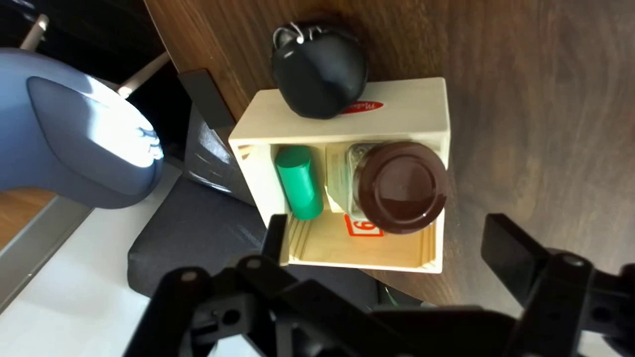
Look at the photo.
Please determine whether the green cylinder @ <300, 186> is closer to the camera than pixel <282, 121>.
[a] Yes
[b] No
[b]
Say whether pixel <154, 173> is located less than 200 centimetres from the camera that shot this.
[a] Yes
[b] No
[a]
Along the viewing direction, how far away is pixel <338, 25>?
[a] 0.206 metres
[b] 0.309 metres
[a]
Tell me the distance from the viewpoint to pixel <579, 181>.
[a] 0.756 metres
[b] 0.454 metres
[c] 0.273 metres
[c]
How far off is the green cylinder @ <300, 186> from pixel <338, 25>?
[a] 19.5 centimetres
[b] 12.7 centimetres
[b]
